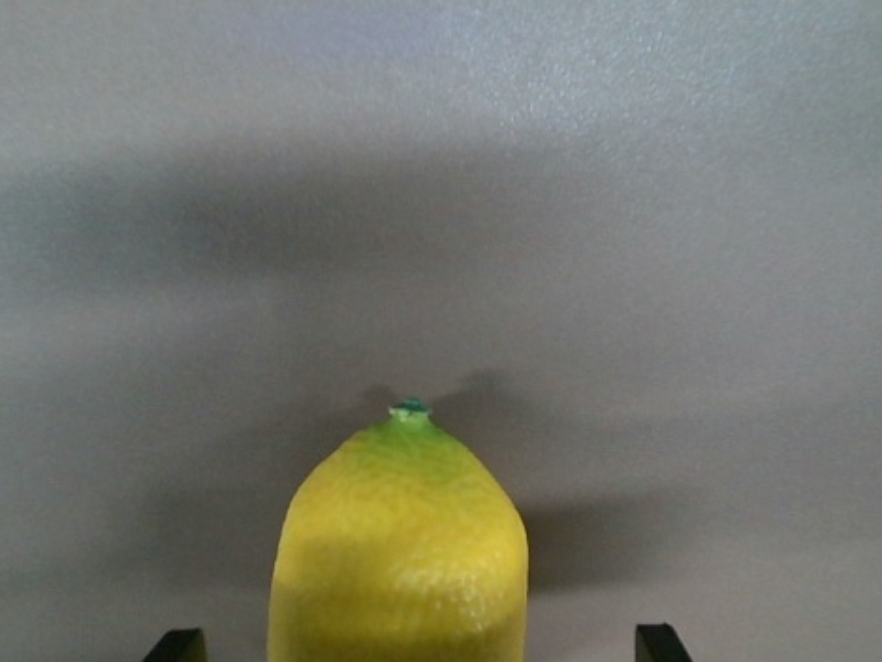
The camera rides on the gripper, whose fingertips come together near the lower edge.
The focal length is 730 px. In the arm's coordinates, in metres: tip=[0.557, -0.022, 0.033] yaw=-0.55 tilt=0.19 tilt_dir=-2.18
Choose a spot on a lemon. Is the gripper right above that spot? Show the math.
Lemon: pixel (399, 600)
Where the gripper would land: (423, 636)
Error right in the picture ≈ -0.003 m
Error up in the picture ≈ 0.019 m
Picture right, in the arm's axes = (cos(yaw), sin(yaw)) = (cos(-0.55), sin(-0.55)) = (0.853, -0.523)
Picture up, in the arm's axes = (-sin(yaw), cos(yaw)) = (0.523, 0.853)
Move = error right * picture right + error up * picture up = -0.003 * (0.853, -0.523) + 0.019 * (0.523, 0.853) = (0.007, 0.018) m
Target = tip + move = (0.557, -0.022) + (0.007, 0.018) = (0.564, -0.004) m
Distance to move = sqrt(0.007^2 + 0.018^2) = 0.019 m
Lined up (within 0.02 m)? 0.019 < 0.02, so yes
